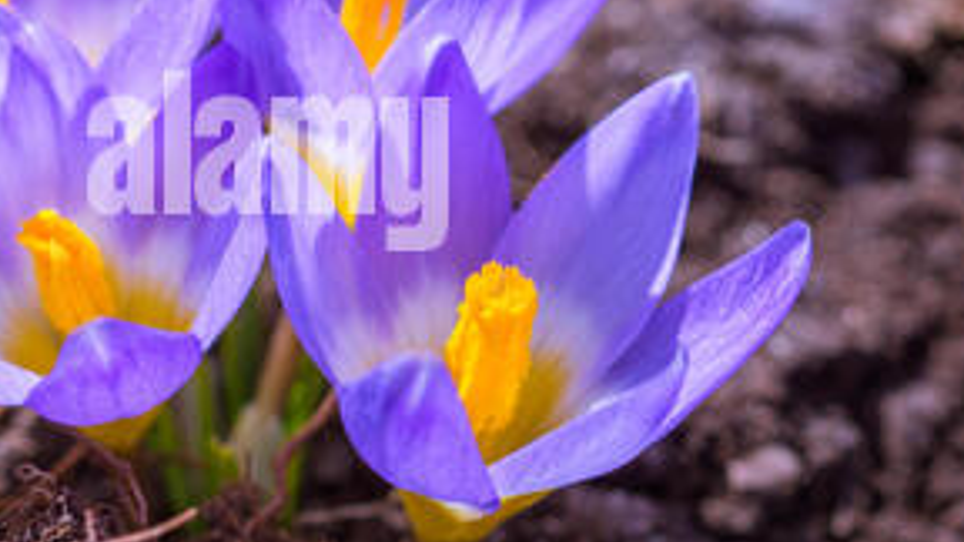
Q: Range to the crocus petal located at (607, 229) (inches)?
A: 8.4 inches
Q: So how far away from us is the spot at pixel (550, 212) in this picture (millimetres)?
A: 213 millimetres
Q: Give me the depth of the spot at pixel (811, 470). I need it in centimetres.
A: 26.6 centimetres
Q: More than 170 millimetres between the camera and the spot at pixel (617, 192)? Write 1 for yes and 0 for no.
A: 1
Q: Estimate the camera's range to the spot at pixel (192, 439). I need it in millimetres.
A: 241 millimetres
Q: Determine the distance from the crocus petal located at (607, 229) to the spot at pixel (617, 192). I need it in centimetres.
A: 0.3 centimetres
